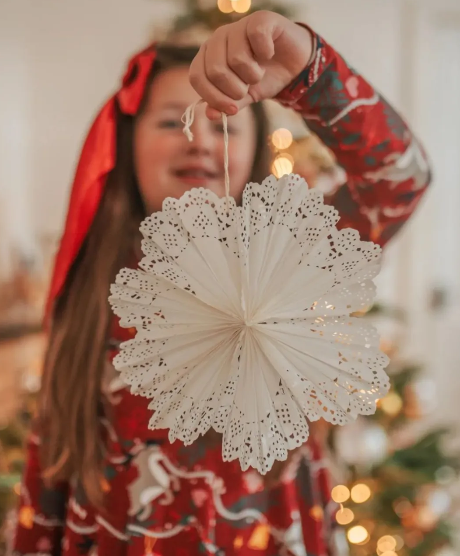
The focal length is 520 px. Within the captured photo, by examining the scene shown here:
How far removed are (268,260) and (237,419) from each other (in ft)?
0.37

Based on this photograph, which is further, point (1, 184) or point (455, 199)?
point (455, 199)

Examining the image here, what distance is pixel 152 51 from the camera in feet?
1.88

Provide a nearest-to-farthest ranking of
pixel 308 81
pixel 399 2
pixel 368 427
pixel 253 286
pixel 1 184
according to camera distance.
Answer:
pixel 253 286 < pixel 308 81 < pixel 368 427 < pixel 1 184 < pixel 399 2

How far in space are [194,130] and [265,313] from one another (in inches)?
9.6

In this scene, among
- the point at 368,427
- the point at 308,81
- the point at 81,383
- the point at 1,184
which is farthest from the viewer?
the point at 1,184

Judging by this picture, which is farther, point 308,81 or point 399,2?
point 399,2

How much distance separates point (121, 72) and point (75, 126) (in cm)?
22

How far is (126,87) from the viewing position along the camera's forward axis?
0.55 metres

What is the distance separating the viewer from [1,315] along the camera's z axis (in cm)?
141

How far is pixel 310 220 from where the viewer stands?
1.18 ft

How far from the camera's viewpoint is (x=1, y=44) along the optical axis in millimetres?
1417

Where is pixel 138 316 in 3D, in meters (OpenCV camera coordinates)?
(-0.06, 0.03, 0.37)

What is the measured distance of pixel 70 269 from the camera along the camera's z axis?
61 cm

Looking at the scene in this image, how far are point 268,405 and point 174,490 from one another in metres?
0.25

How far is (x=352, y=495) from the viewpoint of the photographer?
0.98 metres

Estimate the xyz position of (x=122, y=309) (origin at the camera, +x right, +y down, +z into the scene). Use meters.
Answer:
(-0.08, 0.02, 0.37)

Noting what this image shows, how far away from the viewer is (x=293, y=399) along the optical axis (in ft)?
1.19

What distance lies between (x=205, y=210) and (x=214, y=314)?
0.07m

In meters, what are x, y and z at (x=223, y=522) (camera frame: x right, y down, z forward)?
(-0.01, 0.27, 0.56)

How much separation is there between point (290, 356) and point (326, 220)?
0.32 ft

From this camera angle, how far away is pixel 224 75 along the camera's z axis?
14.8 inches
